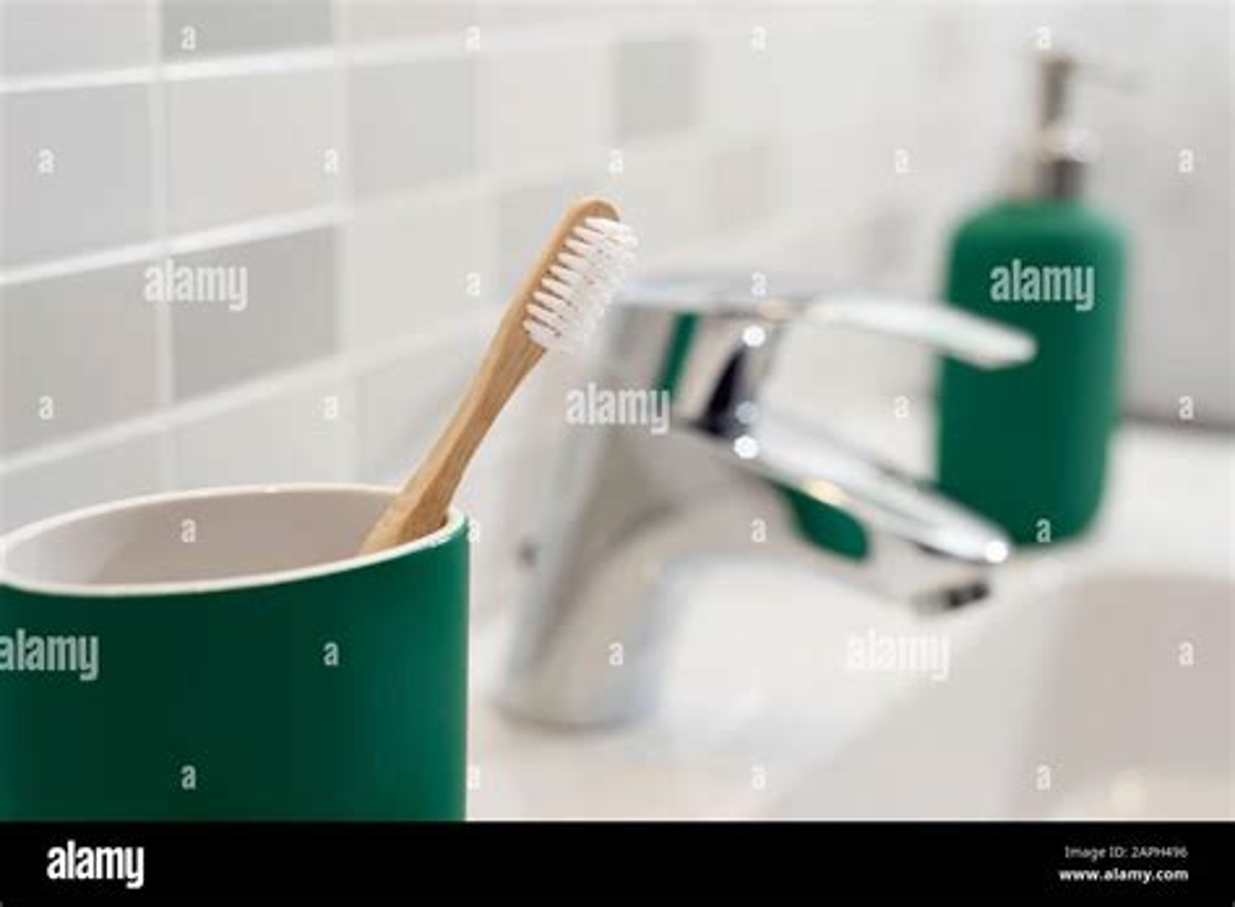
Between the green soap dispenser and the chrome faucet, the one closer to the camera is the chrome faucet.
In the real scene, the surface at 785,770 and the toothbrush head at 579,280 are separated by 7.7 inches, point to point.
The toothbrush head has a depth from the camera of 24.8 inches.
The distance from the camera to the faucet lever handle at 926,327 is 30.3 inches.
